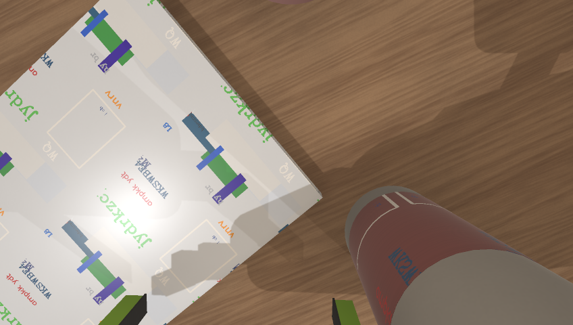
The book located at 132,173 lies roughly 3 inches from the fingertips.
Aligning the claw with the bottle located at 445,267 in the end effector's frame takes 2 inches right and 2 inches up.
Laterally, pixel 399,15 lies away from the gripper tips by 3 inches right.
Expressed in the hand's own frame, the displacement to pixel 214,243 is 0 inches left, 1 inch up and 0 inches forward.
